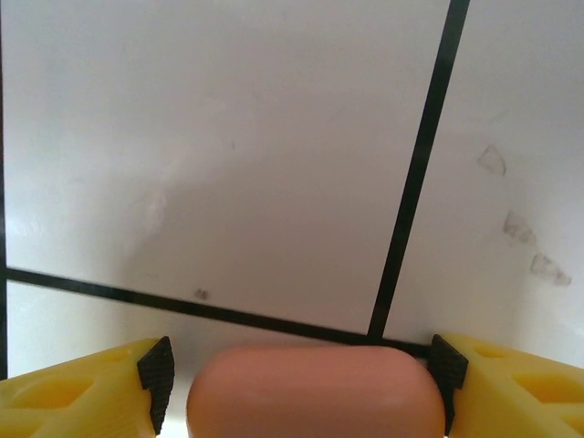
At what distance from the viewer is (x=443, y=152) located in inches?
3.19

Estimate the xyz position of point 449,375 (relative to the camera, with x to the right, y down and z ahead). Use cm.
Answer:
(3.6, 3.5, 8.1)

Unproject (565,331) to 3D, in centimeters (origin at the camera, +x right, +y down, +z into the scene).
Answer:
(6.8, 2.7, 8.9)

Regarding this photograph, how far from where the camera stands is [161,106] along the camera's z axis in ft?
0.269

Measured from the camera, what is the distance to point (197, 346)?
0.096m

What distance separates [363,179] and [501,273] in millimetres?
41

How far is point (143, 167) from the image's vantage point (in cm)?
8.5

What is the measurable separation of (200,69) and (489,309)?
0.294 feet

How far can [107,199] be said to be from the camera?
8.8cm

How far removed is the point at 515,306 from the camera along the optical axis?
8.8 cm

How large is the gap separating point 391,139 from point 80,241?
8.0 cm

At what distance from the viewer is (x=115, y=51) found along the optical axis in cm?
8.0

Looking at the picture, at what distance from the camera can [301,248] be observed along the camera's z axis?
0.088 meters

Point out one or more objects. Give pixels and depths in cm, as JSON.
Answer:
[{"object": "salmon-pink charging case", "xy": [315, 393], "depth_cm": 7.7}]
